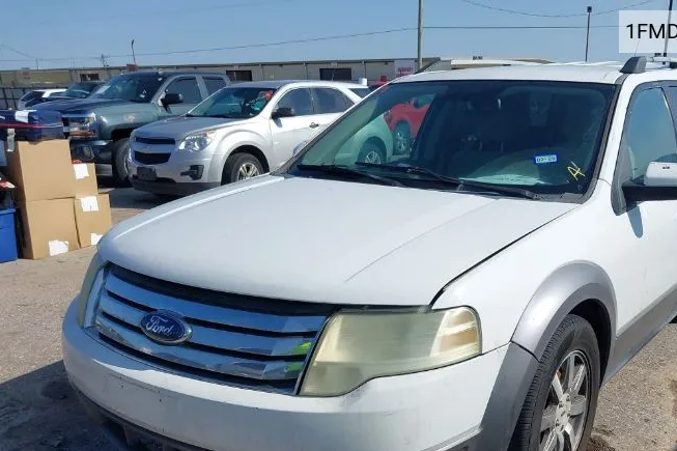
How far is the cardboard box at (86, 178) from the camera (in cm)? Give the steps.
Edges: (85, 162), (85, 196)
Real span ~ 35.3 cm
Span in pixels = 196 - 162 = 34 px
Focal length ~ 720 px
Depth = focal length * real span / span in pixels = 720 * 35.3 / 34 = 747.5 cm
